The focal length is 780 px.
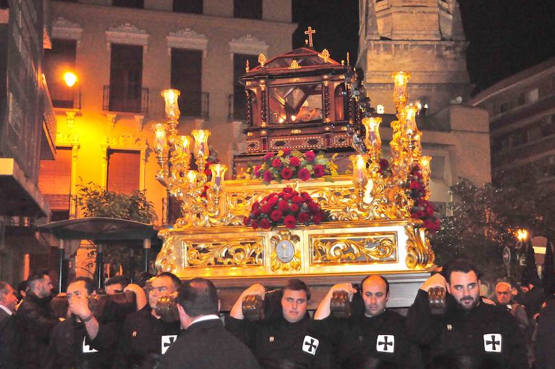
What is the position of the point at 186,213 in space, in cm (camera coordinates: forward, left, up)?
(957, 111, -36)

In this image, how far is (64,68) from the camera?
80.6ft

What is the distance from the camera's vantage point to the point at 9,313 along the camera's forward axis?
783 cm

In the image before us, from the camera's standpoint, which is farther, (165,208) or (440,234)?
(440,234)

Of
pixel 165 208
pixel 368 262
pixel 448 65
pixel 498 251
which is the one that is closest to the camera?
pixel 368 262

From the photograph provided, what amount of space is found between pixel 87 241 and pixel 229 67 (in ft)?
24.0

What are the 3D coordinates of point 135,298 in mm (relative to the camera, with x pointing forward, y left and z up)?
(7388, 1342, -1084)

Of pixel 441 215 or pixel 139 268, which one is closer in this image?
pixel 139 268

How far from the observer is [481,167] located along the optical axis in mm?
36295

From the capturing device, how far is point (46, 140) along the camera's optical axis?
71.0 ft

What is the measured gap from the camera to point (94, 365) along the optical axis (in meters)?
6.87

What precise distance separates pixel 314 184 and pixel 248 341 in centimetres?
314

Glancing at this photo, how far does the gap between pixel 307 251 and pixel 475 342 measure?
331cm

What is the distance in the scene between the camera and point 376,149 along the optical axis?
30.7ft

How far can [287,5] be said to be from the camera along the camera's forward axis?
2663cm

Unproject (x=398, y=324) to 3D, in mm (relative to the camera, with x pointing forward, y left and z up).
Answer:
(6363, -993, -1150)

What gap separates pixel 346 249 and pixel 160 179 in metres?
2.53

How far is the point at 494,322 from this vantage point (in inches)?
235

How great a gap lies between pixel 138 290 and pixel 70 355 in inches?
35.7

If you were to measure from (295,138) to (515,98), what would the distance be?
4032 centimetres

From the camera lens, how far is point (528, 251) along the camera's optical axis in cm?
1041

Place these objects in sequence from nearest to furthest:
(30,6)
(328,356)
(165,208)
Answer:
(328,356) → (30,6) → (165,208)
